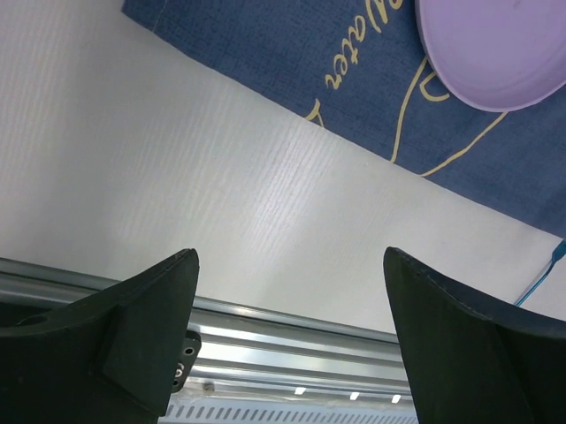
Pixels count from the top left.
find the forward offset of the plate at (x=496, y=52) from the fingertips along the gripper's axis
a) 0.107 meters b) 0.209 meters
b

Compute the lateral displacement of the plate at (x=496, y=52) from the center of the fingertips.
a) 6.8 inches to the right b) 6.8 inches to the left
a

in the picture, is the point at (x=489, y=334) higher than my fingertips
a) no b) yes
a

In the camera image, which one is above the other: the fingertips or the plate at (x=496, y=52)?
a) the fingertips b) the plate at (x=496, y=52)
b

